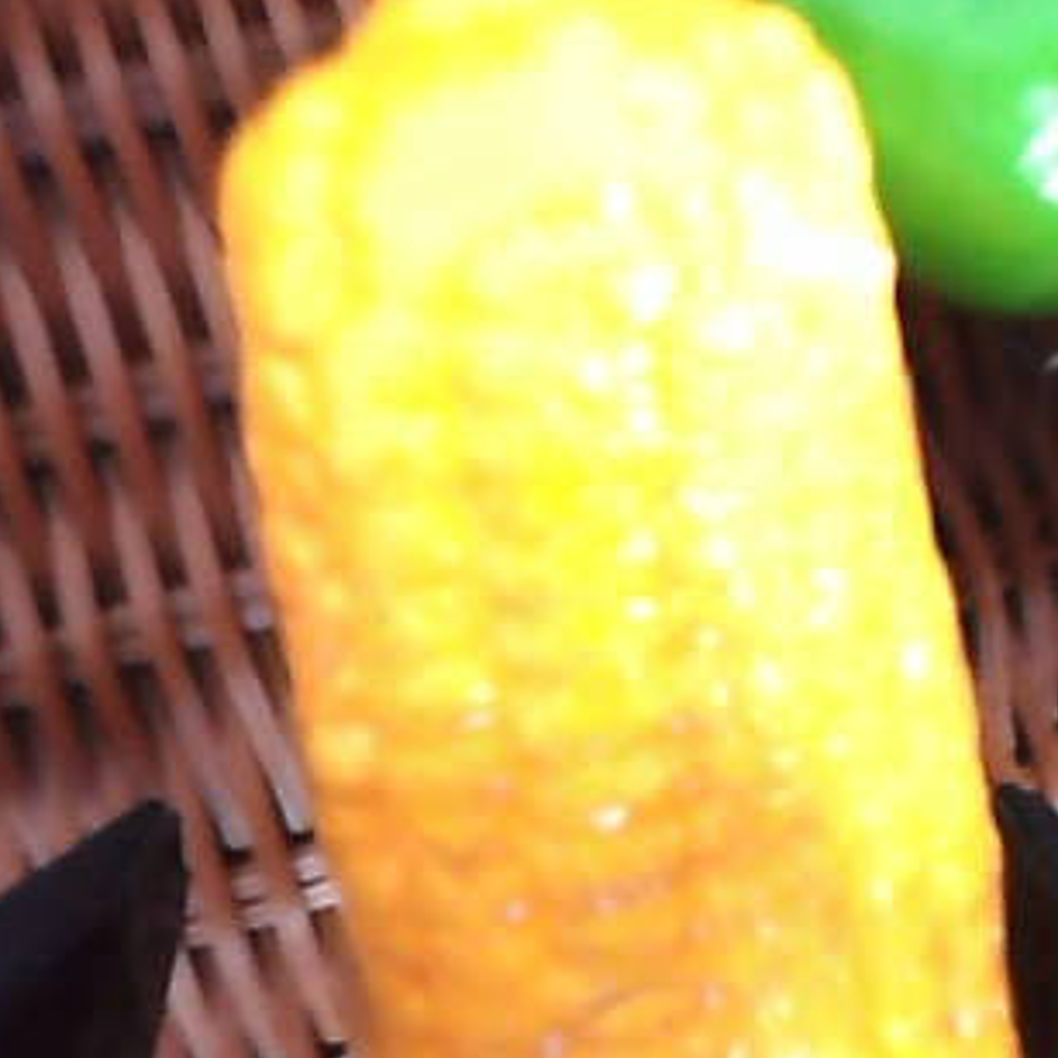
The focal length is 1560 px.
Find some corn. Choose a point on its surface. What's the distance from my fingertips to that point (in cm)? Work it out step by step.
Where the fingertips would meet: at (600, 836), depth ≈ 12.3 cm
Corn: at (625, 656), depth ≈ 9.3 cm
Forward = object depth − fingertip depth = 9.3 − 12.3 = -3.0 cm
Right of the fingertips ≈ 0.1 cm
Down from the fingertips ≈ -1.8 cm
Total distance = √(forward² + right² + down²) = √((-3.0)² + 0.1² + (-1.8)²) = 3.5 cm
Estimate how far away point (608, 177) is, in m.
0.090
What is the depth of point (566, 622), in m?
0.092
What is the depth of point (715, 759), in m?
0.094
